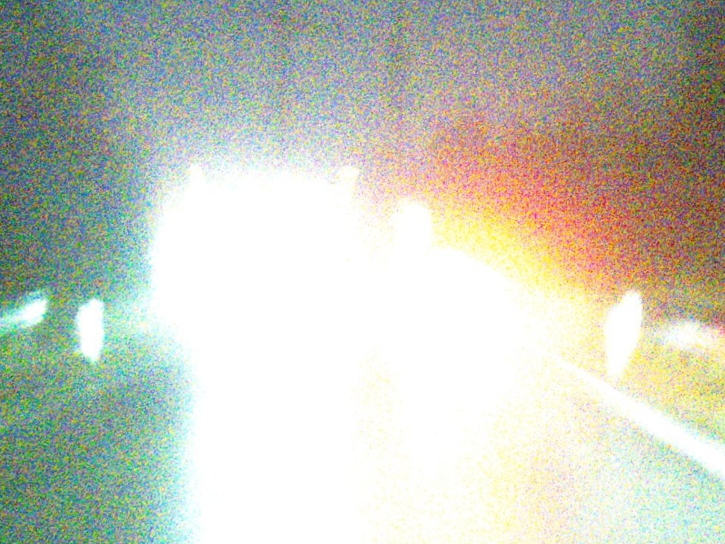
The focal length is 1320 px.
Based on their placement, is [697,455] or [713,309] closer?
[697,455]

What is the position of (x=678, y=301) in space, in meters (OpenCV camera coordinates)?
(9.62, 0.85, 39.40)

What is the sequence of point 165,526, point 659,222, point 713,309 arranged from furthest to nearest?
point 659,222
point 713,309
point 165,526

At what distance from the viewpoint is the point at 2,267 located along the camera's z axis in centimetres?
3104

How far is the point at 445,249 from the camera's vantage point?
78.2 meters

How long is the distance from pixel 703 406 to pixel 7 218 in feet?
77.0

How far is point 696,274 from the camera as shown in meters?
39.4

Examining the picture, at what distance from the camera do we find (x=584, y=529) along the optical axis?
8162 mm

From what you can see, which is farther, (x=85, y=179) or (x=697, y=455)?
(x=85, y=179)

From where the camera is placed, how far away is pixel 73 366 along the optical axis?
22230 millimetres

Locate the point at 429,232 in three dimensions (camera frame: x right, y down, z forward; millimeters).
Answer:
(3969, -2241, 78255)

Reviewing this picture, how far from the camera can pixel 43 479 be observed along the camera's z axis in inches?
419

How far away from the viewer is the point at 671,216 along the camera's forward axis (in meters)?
41.0

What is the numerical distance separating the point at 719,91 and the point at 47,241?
2148 cm

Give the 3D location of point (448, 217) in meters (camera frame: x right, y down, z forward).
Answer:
(5.14, -3.11, 78.17)

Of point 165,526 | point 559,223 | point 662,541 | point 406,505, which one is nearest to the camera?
point 662,541

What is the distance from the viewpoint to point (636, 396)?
54.8 ft

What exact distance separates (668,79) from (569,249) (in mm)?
22542

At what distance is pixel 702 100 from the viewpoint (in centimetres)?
3187

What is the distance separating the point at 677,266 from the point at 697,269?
1646 millimetres

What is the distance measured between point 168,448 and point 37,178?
85.5ft

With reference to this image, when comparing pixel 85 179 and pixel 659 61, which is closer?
pixel 659 61

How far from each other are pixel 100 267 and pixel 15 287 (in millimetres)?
13420
